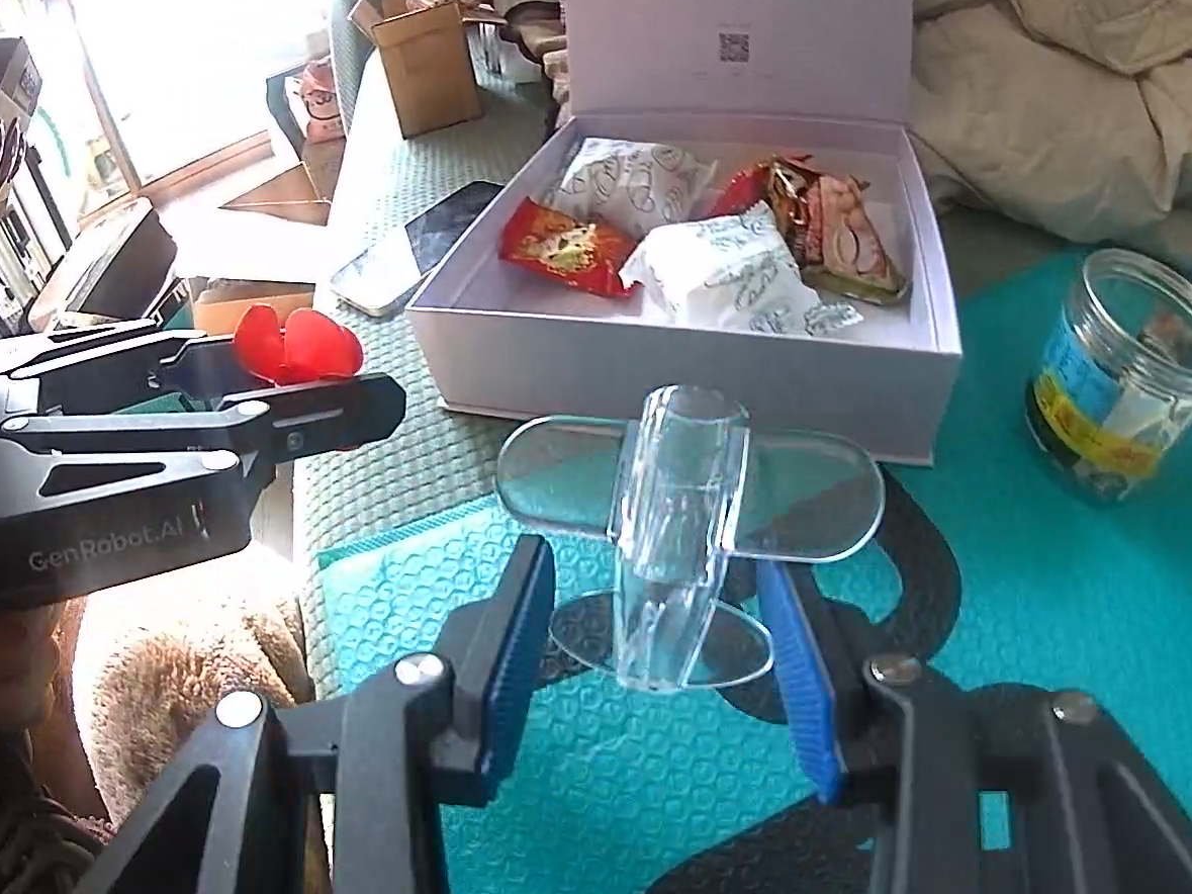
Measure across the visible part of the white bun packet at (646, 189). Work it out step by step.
Real size ≈ 7.7 cm
Endpoints: (569, 165), (695, 204)
Apparent size = √((695 - 569)² + (204 - 165)²) = 132 px
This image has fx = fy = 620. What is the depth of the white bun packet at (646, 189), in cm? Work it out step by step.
Depth = focal length × real size / apparent size = 620 × 7.7 / 132 = 36.2 cm
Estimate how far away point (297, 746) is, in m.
0.063
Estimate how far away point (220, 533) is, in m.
0.088
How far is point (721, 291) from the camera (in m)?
0.252
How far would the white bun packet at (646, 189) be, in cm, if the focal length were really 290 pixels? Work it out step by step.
Depth = focal length × real size / apparent size = 290 × 7.7 / 132 = 16.9 cm
